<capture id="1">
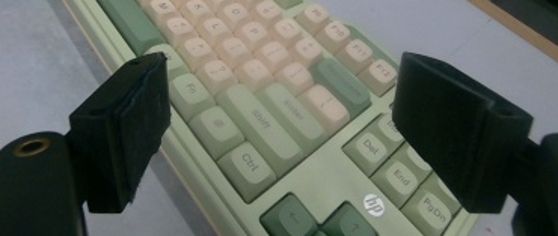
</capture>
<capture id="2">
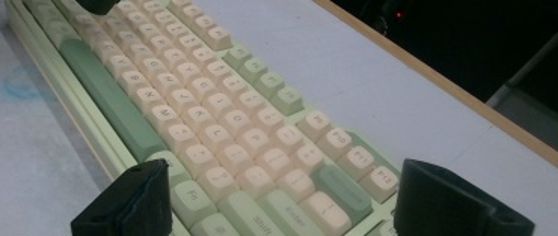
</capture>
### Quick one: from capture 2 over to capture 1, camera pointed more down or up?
Down

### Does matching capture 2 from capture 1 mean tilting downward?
No

